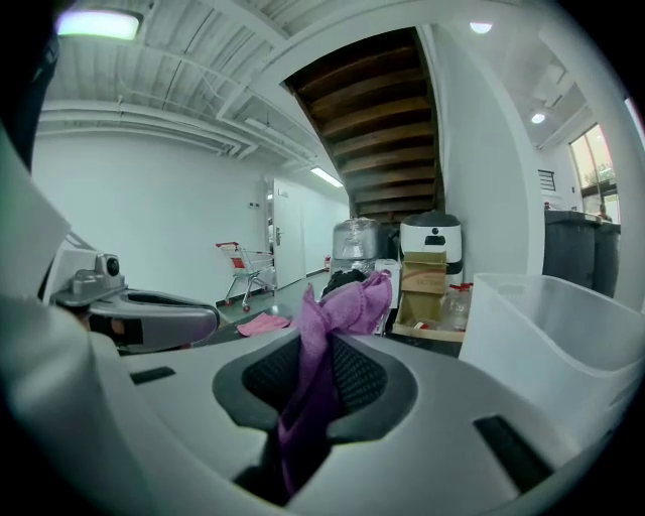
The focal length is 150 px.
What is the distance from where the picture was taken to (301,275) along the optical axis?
130.75 inches

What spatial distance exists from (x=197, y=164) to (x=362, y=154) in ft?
7.03

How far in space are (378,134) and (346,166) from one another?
58.4 centimetres

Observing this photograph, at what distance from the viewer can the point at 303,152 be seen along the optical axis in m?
2.27

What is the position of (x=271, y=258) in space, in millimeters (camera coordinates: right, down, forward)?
(-862, 74, 2563)

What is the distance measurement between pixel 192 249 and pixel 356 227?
1979mm

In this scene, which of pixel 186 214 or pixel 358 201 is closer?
pixel 186 214

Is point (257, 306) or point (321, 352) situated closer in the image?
point (321, 352)

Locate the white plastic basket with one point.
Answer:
[544,332]

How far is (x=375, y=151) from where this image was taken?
1570mm

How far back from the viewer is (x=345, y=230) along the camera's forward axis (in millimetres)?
1560

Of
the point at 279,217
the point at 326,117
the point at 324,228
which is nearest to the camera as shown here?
the point at 326,117

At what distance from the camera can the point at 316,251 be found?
382.7 cm

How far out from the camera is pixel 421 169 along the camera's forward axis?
5.016 feet

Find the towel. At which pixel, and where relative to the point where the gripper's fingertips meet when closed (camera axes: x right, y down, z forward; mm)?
(338, 306), offset (19, -17, -5)

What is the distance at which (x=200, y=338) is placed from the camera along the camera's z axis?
0.09 m

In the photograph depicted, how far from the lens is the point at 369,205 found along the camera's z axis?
7.785 ft

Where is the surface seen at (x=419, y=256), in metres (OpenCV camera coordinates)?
(0.766, 0.018, 1.063)

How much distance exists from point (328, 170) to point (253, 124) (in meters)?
2.10
